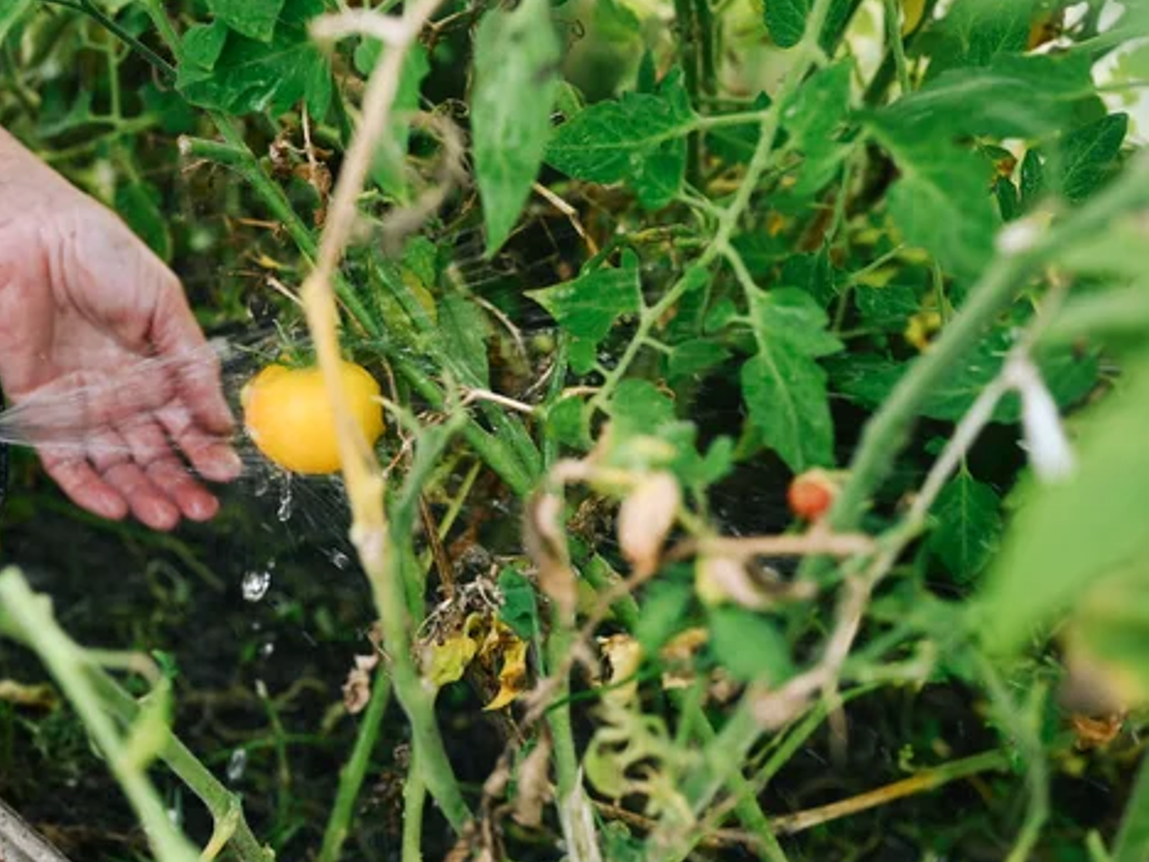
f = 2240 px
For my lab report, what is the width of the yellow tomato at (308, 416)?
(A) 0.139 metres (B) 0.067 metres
(B) 0.067 metres

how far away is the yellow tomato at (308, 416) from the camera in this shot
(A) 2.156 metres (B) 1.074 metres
(B) 1.074 metres

